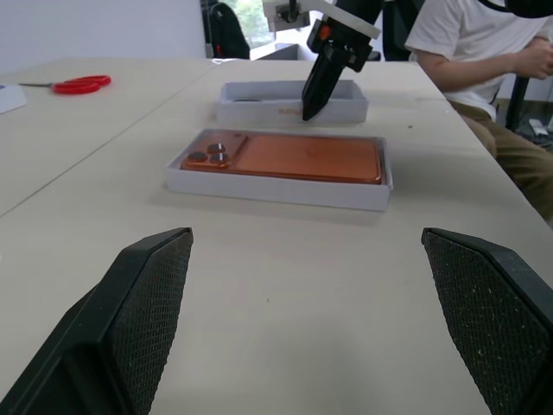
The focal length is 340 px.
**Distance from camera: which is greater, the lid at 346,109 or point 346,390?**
lid at 346,109

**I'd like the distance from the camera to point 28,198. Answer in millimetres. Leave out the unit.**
272

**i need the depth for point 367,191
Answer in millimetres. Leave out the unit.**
245

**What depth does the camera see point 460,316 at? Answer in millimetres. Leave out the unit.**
83

